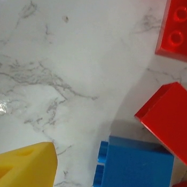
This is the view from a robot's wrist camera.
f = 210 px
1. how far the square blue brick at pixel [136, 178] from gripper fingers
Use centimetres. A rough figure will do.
3cm.
